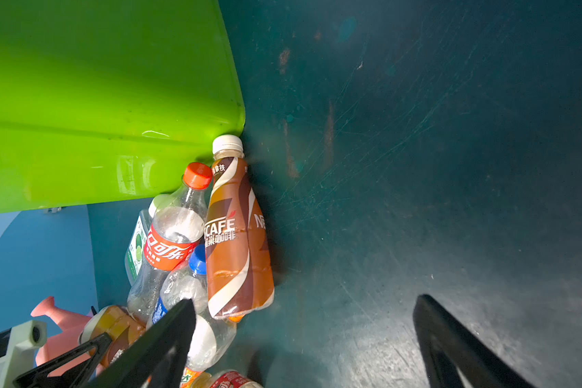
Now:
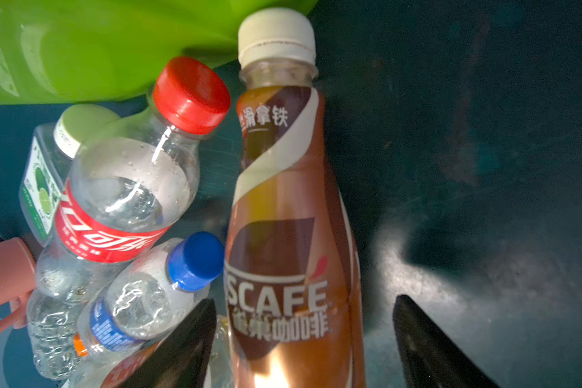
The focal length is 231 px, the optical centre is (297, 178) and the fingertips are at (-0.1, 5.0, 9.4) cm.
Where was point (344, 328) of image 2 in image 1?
[242, 237]
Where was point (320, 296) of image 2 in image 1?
[231, 224]
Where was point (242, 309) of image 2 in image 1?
[206, 236]
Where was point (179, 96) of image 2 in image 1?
[192, 175]
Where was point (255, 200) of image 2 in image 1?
[214, 196]
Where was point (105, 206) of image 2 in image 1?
[164, 230]
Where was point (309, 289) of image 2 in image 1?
[227, 221]
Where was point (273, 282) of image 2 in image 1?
[215, 221]
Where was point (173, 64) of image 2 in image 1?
[189, 165]
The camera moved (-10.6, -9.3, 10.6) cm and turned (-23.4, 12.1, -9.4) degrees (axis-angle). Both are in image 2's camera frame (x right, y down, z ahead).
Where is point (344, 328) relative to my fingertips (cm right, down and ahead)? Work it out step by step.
In image 1: (242, 237)
Lens distortion: small
With the camera's turn undone = (242, 237) rotated by (23.4, -12.1, 9.4) degrees = (186, 127)
Disparity in y = 127 - 328 = -201 px
Pixels from centre = 127 - 178 = -51 px
Depth = (focal length · move down - pixels from centre · move ahead) / disparity = (231 · (-9.3) - (-51) · 10.6) / (-201) = (-2148.3 - (-540.6)) / (-201) = -1607.7 / (-201) = 8.0 cm
Right of the camera ≈ 1.6 cm
Down from the camera ≈ 4.9 cm
From the fingertips = (right, down, depth) - fingertips = (1.6, 4.9, 8.0) - (-0.1, 5.0, 9.4) = (1.7, -0.1, -1.4) cm
Between the fingers? yes
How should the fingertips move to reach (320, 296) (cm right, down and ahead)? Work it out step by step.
In image 1: (231, 224)
Lens distortion: small
With the camera's turn undone = (231, 224) rotated by (23.4, -12.1, 9.4) degrees = (173, 111)
Disparity in y = 111 - 296 = -185 px
Pixels from centre = 111 - 178 = -67 px
Depth = (focal length · move down - pixels from centre · move ahead) / disparity = (231 · (-9.3) - (-67) · 10.6) / (-185) = (-2148.3 - (-710.2)) / (-185) = -1438.1 / (-185) = 7.8 cm
Right of the camera ≈ 0.8 cm
Down from the camera ≈ 3.7 cm
From the fingertips = (right, down, depth) - fingertips = (0.8, 3.7, 7.8) - (-0.1, 5.0, 9.4) = (0.9, -1.3, -1.6) cm
Between the fingers? no
